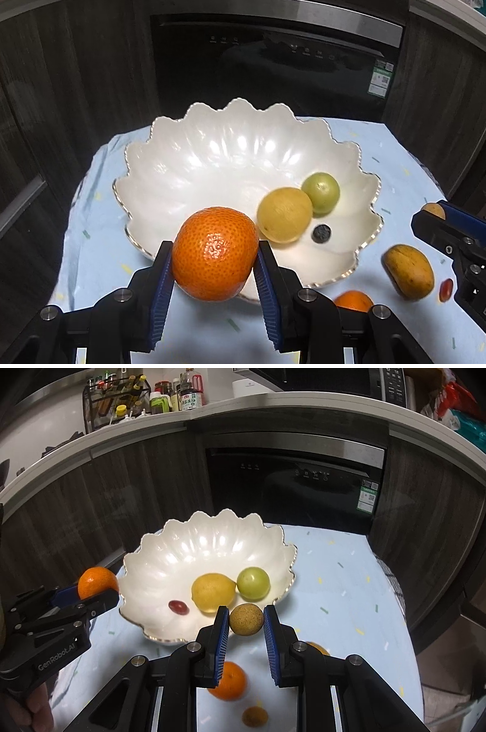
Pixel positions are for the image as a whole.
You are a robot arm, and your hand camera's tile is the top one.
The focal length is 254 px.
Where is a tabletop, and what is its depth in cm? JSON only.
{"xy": [402, 159], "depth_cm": 35.7}
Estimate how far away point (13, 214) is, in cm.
37.3
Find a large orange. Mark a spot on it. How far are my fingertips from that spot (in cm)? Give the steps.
Where the fingertips would meet: pixel (213, 249), depth ≈ 13.1 cm
Large orange: pixel (214, 253), depth ≈ 9.5 cm
Forward = object depth - fingertip depth = 9.5 - 13.1 = -3.6 cm
Right of the fingertips ≈ 0.1 cm
Down from the fingertips ≈ -0.8 cm
Total distance = √(forward² + right² + down²) = √((-3.6)² + 0.1² + (-0.8)²) = 3.7 cm
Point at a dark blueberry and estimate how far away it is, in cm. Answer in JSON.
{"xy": [323, 233], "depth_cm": 24.9}
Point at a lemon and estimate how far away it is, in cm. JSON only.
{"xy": [284, 214], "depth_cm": 22.7}
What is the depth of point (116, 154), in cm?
36.7
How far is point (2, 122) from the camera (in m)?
0.310
